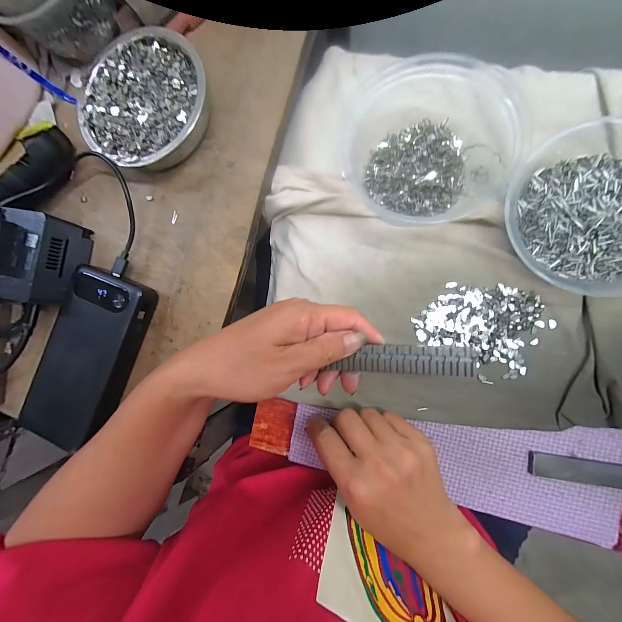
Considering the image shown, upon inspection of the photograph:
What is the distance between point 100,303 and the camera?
23.6 cm

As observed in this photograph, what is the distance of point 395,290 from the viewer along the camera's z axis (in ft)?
0.82

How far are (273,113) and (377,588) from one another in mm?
381

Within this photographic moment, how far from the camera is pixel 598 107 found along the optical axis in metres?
0.24

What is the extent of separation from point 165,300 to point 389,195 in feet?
0.75

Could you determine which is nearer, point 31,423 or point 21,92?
point 31,423

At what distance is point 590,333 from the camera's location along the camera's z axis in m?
0.22

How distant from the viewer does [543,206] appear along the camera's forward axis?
0.709ft

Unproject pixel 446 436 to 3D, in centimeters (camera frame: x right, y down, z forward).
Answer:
(11.7, 10.9, 23.9)

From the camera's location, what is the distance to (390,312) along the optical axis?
0.819ft

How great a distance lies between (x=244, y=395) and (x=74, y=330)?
0.19 metres

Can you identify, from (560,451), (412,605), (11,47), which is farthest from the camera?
(11,47)

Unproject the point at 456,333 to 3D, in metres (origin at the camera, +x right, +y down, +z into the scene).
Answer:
(0.125, 0.019, 0.238)

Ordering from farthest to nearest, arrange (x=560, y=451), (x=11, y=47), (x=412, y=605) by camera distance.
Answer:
1. (x=11, y=47)
2. (x=560, y=451)
3. (x=412, y=605)

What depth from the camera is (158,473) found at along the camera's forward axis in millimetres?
194

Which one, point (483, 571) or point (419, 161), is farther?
point (419, 161)

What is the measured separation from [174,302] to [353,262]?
169mm

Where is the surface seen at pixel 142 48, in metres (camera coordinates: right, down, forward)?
(-0.150, -0.233, 0.246)

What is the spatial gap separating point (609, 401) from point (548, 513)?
102mm

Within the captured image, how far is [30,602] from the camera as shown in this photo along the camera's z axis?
0.14 metres

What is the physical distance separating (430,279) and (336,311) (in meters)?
0.12

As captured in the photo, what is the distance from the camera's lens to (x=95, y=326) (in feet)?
0.77

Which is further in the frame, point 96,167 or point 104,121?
point 96,167
